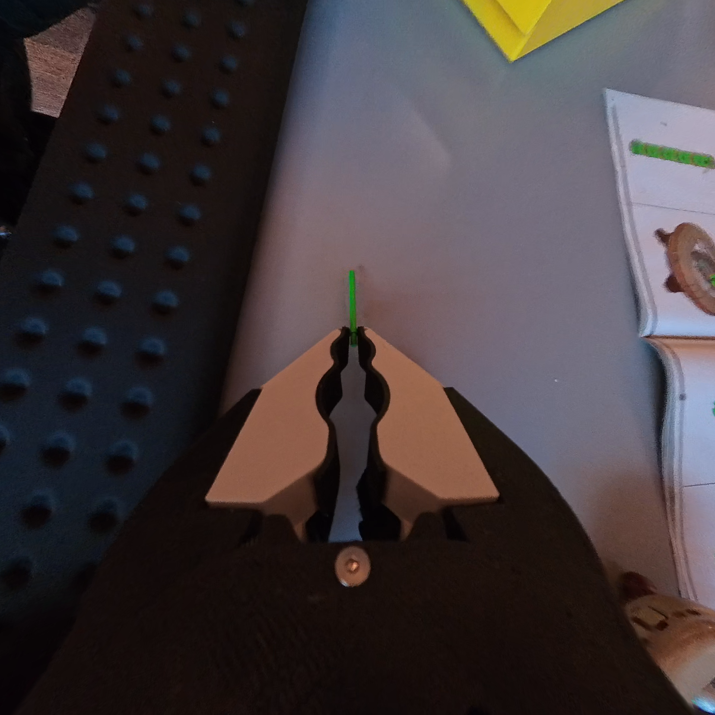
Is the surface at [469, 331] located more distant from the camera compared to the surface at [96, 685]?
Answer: Yes.
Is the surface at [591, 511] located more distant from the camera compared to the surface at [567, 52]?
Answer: No.
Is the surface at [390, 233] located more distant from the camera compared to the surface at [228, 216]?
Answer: Yes.
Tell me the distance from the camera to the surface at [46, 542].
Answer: Estimated at 11.3 centimetres.
